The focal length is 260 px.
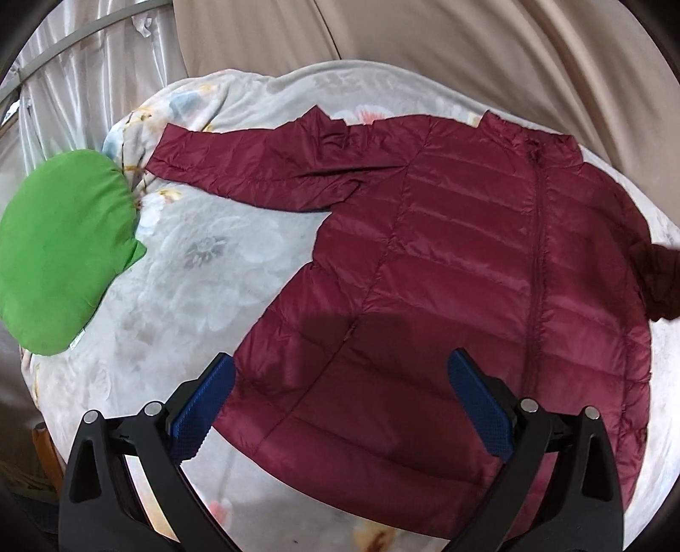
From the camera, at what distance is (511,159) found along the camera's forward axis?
285 millimetres

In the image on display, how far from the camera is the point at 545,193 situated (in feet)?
0.837

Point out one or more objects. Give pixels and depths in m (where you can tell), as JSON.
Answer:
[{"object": "floral bedspread", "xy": [179, 297], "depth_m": 0.268}, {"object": "green cushion", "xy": [64, 263]}, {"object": "maroon jacket", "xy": [446, 272], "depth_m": 0.237}]

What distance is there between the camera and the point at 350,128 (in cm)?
35.7

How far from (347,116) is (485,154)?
0.730ft

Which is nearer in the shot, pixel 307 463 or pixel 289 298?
pixel 307 463

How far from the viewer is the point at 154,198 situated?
0.355 metres

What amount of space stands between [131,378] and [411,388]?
301 mm

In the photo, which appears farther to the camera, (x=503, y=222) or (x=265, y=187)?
(x=265, y=187)

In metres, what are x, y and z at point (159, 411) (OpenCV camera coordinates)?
(-0.058, 0.043, 0.061)

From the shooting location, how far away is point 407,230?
0.874 ft

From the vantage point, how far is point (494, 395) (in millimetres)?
70

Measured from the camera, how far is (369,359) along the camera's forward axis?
0.663 feet

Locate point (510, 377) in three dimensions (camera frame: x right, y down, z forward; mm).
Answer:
(145, 85, 175)

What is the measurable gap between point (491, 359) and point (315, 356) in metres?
0.149

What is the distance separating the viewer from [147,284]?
285 millimetres

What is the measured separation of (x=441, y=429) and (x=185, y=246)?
0.359 m

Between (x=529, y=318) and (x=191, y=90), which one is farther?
(x=191, y=90)
